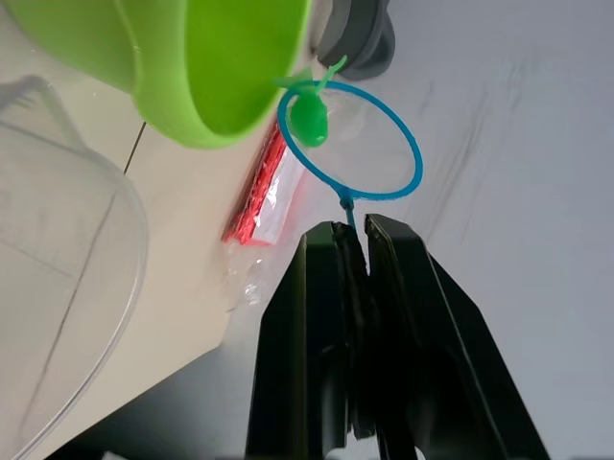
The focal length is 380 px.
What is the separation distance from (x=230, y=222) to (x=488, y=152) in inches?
16.96

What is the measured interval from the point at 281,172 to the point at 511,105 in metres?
0.40

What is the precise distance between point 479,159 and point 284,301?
630 millimetres

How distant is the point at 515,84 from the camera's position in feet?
1.98

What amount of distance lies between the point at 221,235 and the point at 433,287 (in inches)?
17.87

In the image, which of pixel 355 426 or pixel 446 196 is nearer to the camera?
pixel 355 426

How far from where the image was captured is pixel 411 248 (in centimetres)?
7.1

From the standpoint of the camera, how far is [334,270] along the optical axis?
7.0 centimetres

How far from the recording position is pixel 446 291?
0.212ft

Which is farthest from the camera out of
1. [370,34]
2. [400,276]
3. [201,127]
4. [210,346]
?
[210,346]

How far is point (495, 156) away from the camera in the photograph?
606 millimetres

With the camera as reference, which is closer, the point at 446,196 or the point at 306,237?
the point at 306,237

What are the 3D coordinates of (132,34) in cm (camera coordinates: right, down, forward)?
(-5.5, -6.1, 11.7)

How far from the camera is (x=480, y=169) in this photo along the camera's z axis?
2.006 feet

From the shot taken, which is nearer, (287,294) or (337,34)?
(287,294)

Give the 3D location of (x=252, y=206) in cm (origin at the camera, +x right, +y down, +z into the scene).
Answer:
(-7.3, -2.7, 50.8)

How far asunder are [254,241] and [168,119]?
444mm

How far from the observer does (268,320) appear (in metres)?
0.07

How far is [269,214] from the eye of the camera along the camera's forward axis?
55.1 cm

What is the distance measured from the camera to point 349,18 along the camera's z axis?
473 millimetres

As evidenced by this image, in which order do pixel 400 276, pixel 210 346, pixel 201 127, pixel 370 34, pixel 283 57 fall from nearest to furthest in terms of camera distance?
pixel 400 276
pixel 201 127
pixel 283 57
pixel 370 34
pixel 210 346

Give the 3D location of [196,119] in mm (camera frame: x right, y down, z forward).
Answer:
(-42, -40, 141)
